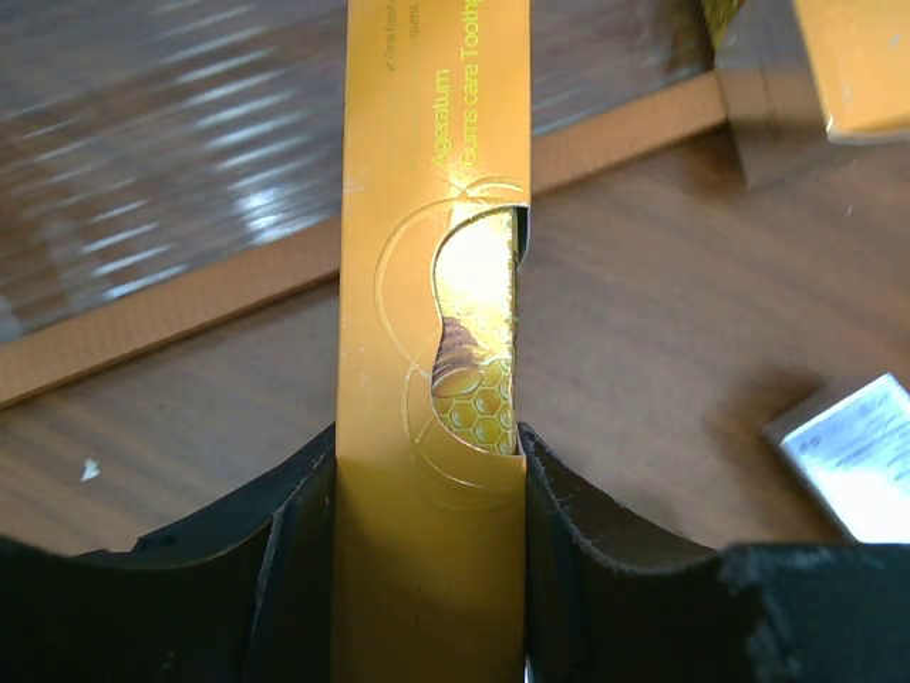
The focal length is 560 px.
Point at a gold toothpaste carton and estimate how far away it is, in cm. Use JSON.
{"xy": [428, 601], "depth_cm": 10.6}
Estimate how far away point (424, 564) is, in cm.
10.7
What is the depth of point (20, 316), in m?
0.223
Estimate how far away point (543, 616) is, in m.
0.094
